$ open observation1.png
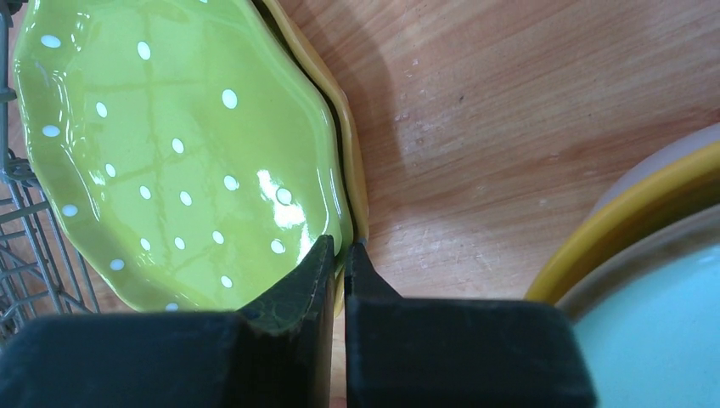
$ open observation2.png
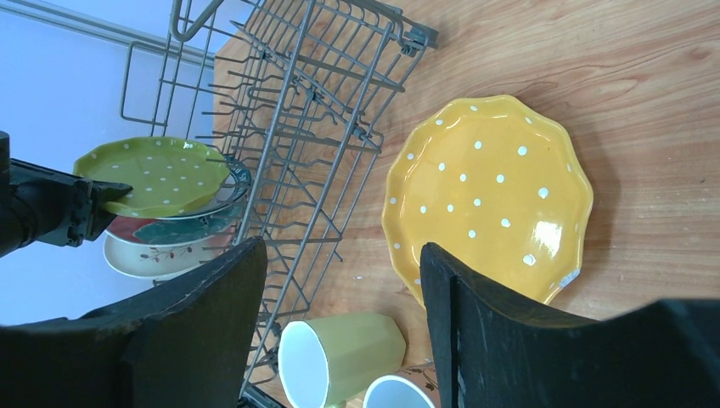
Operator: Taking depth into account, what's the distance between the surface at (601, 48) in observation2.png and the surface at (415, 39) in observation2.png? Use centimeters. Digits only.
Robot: 15.4
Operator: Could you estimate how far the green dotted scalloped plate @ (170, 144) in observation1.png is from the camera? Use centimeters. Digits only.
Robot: 18.6
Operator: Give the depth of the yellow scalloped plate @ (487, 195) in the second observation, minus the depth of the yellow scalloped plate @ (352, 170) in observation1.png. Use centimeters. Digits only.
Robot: 16.5
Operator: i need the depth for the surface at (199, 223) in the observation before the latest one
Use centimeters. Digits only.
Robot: 19.7
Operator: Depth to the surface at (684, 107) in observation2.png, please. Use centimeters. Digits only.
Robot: 22.4
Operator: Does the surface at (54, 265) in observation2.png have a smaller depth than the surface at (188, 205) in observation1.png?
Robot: no
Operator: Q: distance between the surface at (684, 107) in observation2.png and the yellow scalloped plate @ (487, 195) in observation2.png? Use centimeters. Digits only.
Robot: 13.7
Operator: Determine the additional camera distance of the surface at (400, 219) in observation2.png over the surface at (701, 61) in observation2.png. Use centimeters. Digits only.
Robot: 16.2
